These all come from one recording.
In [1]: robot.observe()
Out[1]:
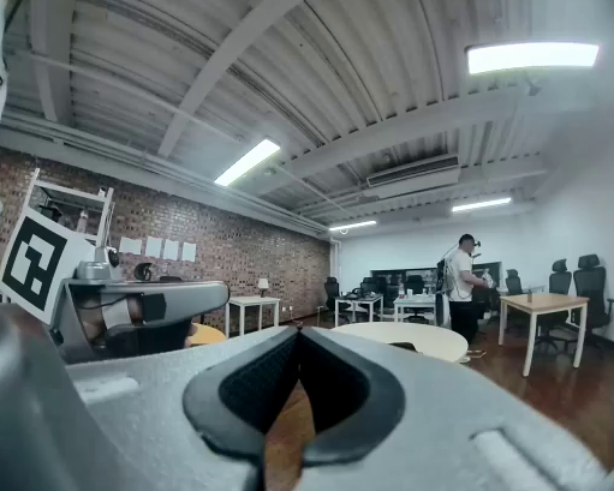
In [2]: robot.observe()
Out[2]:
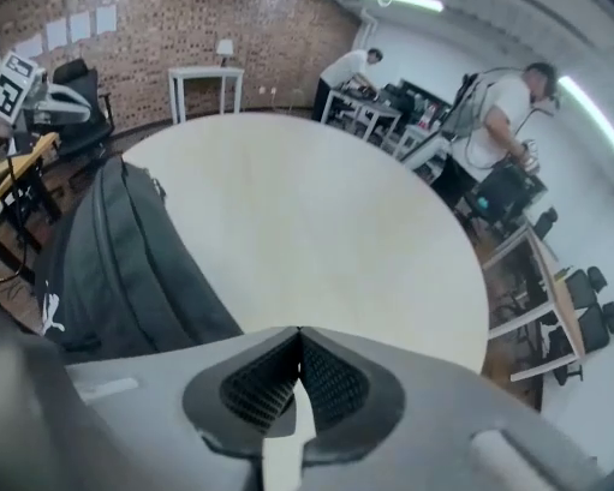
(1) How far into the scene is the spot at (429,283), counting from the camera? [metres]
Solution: 0.32 metres
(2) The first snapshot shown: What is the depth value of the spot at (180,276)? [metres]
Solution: 2.44 metres
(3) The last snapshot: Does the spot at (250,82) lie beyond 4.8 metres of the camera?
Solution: No
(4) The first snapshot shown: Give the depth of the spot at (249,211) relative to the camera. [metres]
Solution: 3.45 metres
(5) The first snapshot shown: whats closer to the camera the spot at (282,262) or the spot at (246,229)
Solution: The spot at (246,229)
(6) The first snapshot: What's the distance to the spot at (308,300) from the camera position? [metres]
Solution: 4.90 metres
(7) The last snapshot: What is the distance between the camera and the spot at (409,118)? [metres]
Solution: 3.08 metres
